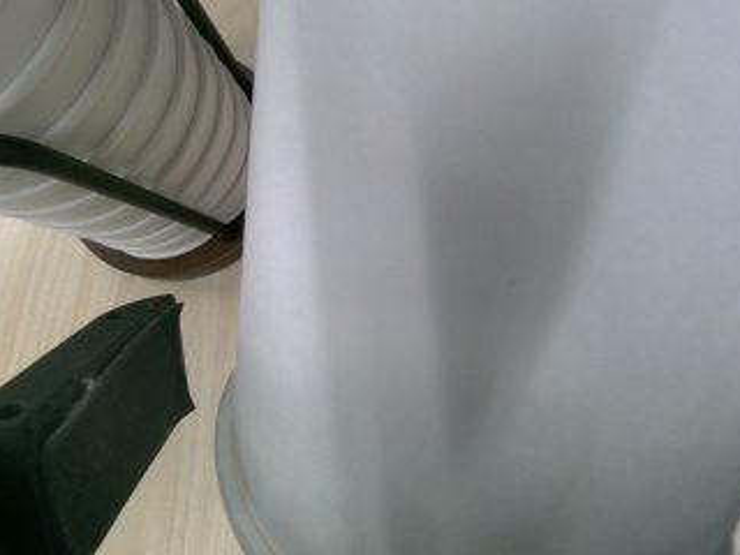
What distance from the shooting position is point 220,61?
0.188 metres

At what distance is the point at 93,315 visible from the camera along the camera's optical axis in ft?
0.748

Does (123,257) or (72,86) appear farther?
(123,257)

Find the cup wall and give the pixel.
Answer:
(535,278)

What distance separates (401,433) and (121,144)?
0.116 metres

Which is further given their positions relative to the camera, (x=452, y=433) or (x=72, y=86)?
(x=72, y=86)

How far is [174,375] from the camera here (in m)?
0.081

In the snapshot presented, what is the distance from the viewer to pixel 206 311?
0.728ft

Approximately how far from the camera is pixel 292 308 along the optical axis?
2.42 inches

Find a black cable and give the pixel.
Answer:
(61, 163)

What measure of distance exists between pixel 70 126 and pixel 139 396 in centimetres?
8.0

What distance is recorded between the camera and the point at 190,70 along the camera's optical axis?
155mm

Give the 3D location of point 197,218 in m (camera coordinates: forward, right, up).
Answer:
(0.181, -0.062, 0.021)

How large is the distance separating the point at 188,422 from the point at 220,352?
0.032 metres

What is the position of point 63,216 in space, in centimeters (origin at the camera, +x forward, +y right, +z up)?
(15.2, -9.3, 1.9)

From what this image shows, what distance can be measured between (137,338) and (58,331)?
0.190 meters

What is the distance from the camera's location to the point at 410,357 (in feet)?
0.189

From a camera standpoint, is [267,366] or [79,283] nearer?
[267,366]

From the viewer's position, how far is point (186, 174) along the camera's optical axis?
16.8 centimetres
